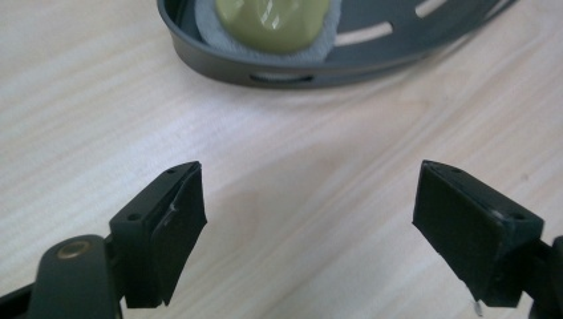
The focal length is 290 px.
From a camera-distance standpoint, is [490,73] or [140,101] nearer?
[140,101]

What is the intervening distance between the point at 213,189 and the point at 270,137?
0.046 meters

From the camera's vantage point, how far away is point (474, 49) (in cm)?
20.8

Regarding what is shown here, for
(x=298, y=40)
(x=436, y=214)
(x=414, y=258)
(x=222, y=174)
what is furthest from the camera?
(x=414, y=258)

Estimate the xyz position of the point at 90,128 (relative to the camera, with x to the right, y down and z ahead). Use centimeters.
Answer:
(-10.6, -1.7, 15.9)

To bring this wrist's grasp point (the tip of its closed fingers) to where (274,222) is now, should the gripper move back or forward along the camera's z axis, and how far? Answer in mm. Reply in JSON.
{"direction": "forward", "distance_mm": 62}

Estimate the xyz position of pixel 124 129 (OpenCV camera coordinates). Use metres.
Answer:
(-0.089, -0.017, 0.162)

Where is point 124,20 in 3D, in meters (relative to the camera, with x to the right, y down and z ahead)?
(-0.091, -0.080, 0.165)

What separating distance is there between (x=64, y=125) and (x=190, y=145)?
0.068 m

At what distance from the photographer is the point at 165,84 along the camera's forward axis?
0.549 feet

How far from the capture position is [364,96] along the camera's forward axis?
190mm

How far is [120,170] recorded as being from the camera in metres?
0.161

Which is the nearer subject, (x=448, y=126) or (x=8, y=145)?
(x=8, y=145)

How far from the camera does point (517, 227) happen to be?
64 mm

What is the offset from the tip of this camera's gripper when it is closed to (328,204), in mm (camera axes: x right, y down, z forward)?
(20, 20, 69)

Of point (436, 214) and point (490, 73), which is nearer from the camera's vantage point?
point (436, 214)

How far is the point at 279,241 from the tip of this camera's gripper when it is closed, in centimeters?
7.5

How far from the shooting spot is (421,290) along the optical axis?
0.629 feet

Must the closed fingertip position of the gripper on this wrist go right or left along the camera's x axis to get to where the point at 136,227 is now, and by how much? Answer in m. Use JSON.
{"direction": "left", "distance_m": 0.042}

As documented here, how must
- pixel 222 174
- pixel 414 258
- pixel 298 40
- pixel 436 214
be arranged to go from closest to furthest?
pixel 436 214
pixel 298 40
pixel 222 174
pixel 414 258

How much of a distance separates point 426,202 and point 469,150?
14.3 cm

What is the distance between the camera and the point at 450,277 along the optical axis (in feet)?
0.643

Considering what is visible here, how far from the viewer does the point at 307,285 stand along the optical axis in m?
0.177

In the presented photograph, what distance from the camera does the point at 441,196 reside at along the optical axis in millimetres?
85

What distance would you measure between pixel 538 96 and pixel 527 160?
50 millimetres

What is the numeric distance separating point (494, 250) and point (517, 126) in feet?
0.644

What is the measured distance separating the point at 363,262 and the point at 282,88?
0.122 metres
